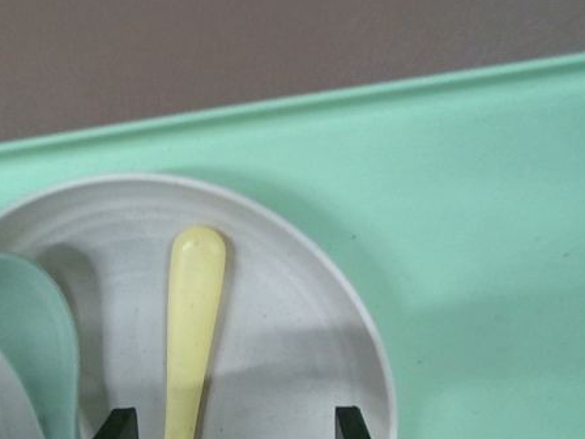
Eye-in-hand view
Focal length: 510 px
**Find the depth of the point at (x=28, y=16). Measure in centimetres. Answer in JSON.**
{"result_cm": 20.9}

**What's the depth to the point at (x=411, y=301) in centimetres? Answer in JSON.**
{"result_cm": 21.2}

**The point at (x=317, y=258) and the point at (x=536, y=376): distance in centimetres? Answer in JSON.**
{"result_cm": 11.1}

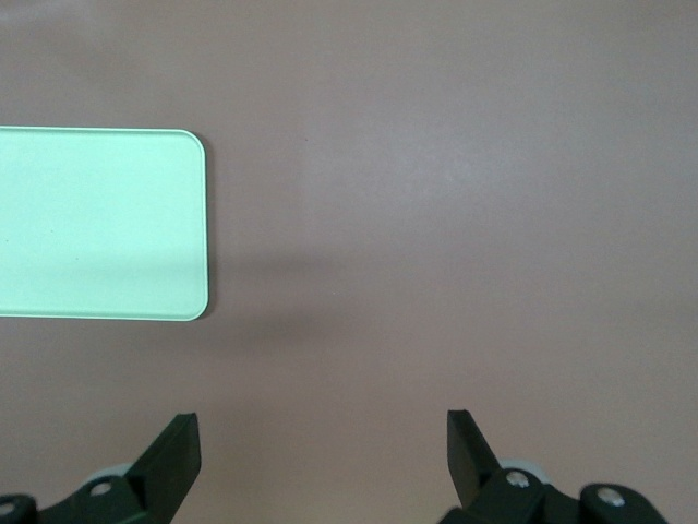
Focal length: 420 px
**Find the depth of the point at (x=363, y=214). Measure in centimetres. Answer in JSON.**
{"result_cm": 58.6}

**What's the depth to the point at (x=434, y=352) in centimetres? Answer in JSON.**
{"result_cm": 61.0}

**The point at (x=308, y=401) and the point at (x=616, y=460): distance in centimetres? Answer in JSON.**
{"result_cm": 47.0}

